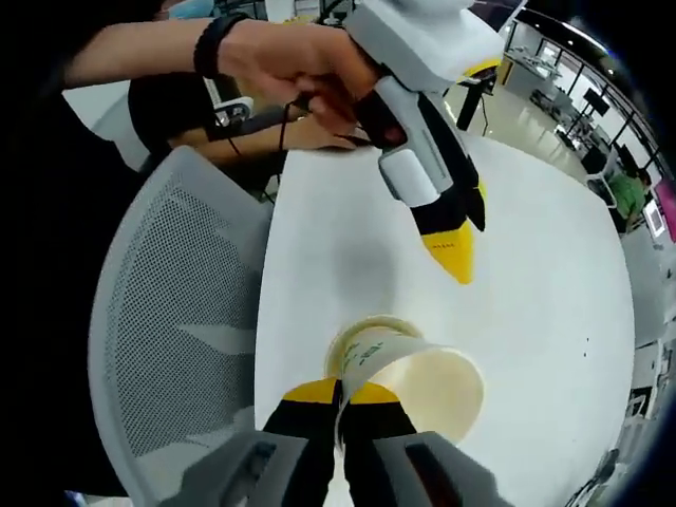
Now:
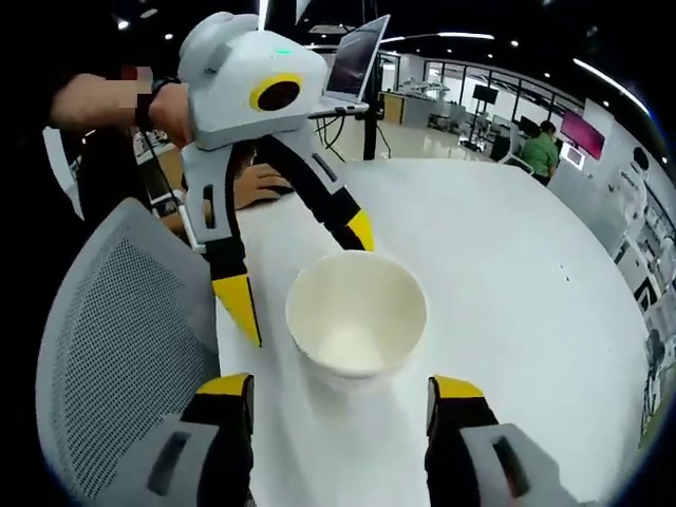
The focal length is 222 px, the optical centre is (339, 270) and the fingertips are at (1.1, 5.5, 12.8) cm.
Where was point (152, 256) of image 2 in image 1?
[204, 201]
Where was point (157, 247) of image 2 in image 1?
[209, 191]
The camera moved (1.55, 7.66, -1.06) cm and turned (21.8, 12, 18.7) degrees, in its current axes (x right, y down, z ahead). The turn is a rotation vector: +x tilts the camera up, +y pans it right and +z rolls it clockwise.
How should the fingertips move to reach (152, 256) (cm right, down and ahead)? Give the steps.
Same point in image 1: (204, 201)
Lens distortion: significant, but it mostly cancels in the depth
With the camera's turn undone = (204, 201) rotated by (-21.8, -12, -18.7) degrees = (128, 345)
Shift in y = 345 − 256 = 89 px
Pixels from centre = 345 − 270 = 75 px
Depth = (focal length × move down − pixels from centre × move ahead) ÷ shift = (222 × 7.66 − 75 × (-1.06)) ÷ 89 = (1700.52 − (-79.5)) ÷ 89 = 1780.02 ÷ 89 = 20.0 cm
Right of the camera ≈ -22.9 cm
Down from the camera ≈ -1.7 cm
Offset = (right, down, depth) − fingertips = (-22.9, -1.7, 20.0) − (1.1, 5.5, 12.8) = (-24.0, -7.2, 7.2) cm
Between the fingers? no
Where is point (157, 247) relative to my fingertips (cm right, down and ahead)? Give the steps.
Same point in image 1: (209, 191)
Lens distortion: significant, but it mostly cancels in the depth
With the camera's turn undone = (209, 191) rotated by (-21.8, -12, -18.7) degrees = (134, 332)
Shift in y = 332 − 247 = 85 px
Pixels from centre = 332 − 270 = 62 px
Depth = (focal length × move down − pixels from centre × move ahead) ÷ shift = (222 × 7.66 − 62 × (-1.06)) ÷ 85 = (1700.52 − (-65.72)) ÷ 85 = 1766.24 ÷ 85 = 20.8 cm
Right of the camera ≈ -22.7 cm
Down from the camera ≈ -2.8 cm
Offset = (right, down, depth) − fingertips = (-22.7, -2.8, 20.8) − (1.1, 5.5, 12.8) = (-23.8, -8.3, 8.0) cm
Between the fingers? no
